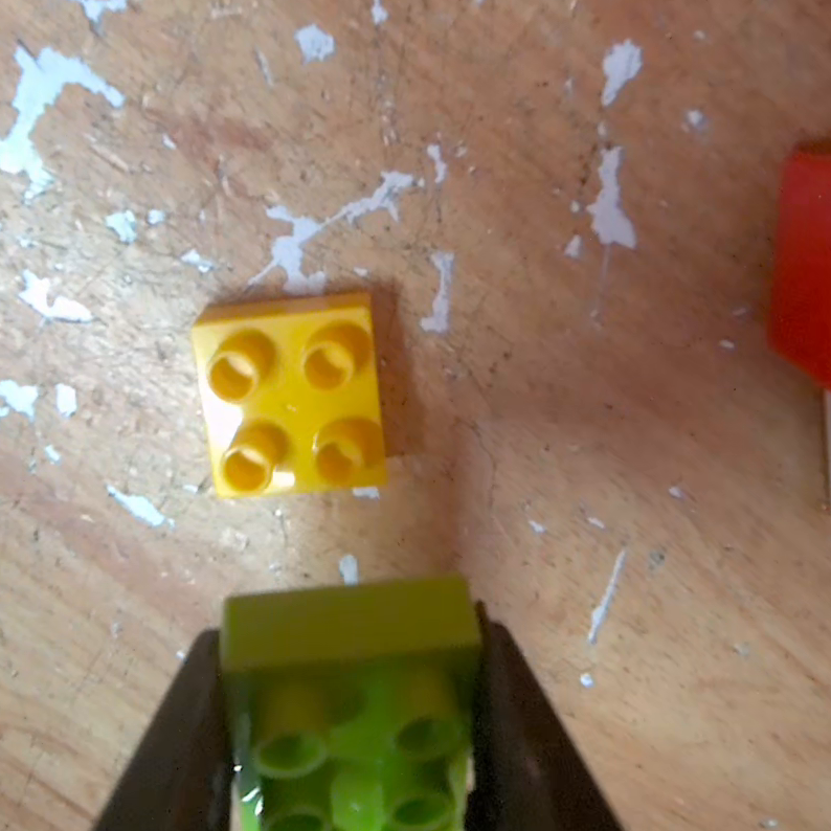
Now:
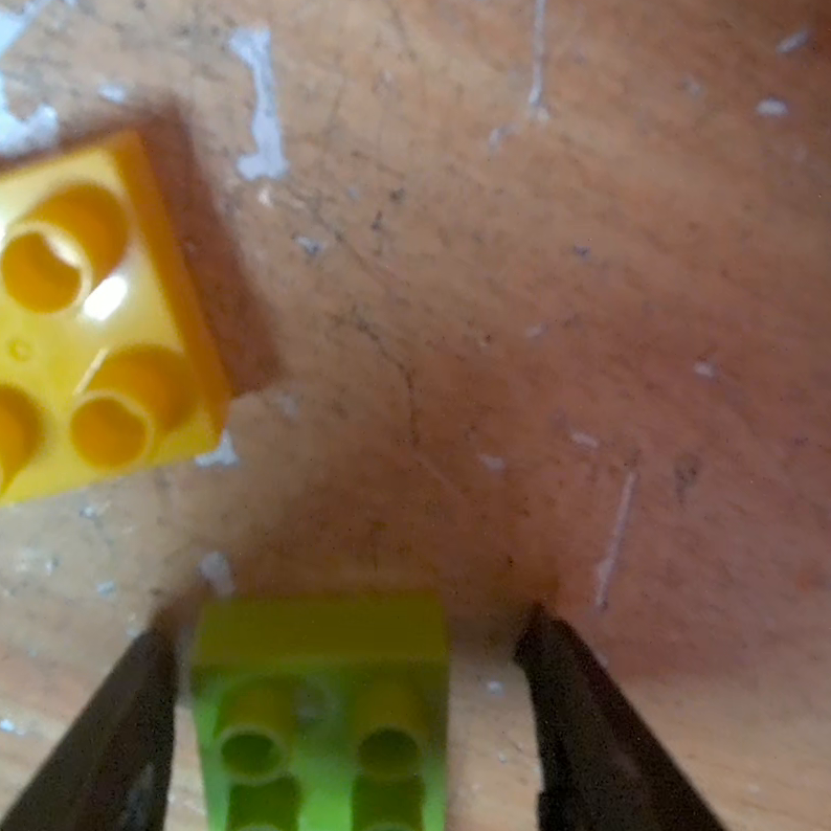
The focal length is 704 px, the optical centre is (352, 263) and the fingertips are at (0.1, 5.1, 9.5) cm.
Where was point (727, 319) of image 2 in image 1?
[692, 463]
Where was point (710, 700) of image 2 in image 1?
[656, 725]
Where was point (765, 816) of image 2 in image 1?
[687, 827]
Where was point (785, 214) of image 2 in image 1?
[731, 406]
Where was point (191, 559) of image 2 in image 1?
[333, 557]
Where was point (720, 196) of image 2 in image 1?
[694, 389]
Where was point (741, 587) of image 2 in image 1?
[684, 643]
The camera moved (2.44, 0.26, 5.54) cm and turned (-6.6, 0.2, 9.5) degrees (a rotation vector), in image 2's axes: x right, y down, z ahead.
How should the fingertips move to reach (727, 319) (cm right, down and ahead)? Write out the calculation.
Same point in image 1: (692, 463)
Lens distortion: small, but non-square pixels can throw off triangulation
Depth by eye ≈ 8.1 cm
Right of the camera = (x - centre x) × depth / focal length = (727 - 352) × 8.1 / 704 = 4.3 cm
Down from the camera = (y - centre y) × depth / focal length = (319 - 263) × 8.1 / 704 = 0.6 cm
Offset = (right, down, depth) - fingertips = (4.3, 0.6, 8.1) - (0.1, 5.1, 9.5) = (4.2, -4.5, -1.4) cm
Between the fingers? no
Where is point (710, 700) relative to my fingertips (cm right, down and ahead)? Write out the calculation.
Same point in image 1: (656, 725)
Lens distortion: small, but non-square pixels can throw off triangulation
Depth by eye ≈ 10.0 cm
Right of the camera ≈ 5.1 cm
Down from the camera ≈ 5.8 cm
Offset = (right, down, depth) - fingertips = (5.1, 5.8, 10.0) - (0.1, 5.1, 9.5) = (5.0, 0.7, 0.5) cm
Between the fingers? no
